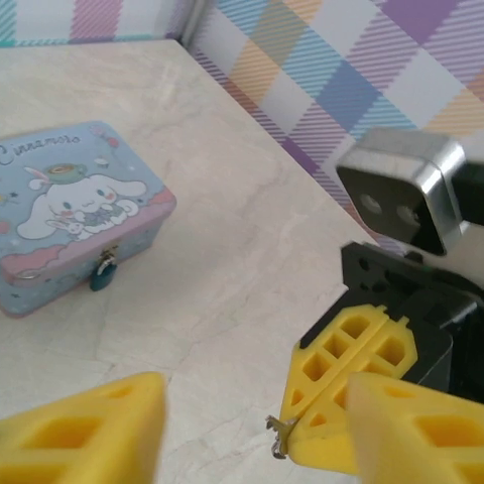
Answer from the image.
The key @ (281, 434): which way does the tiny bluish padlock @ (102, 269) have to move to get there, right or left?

right

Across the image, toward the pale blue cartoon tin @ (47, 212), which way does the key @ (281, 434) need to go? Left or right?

left

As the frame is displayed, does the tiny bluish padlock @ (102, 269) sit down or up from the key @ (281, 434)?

up

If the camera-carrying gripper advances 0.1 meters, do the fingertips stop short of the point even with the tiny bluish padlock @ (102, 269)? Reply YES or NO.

YES

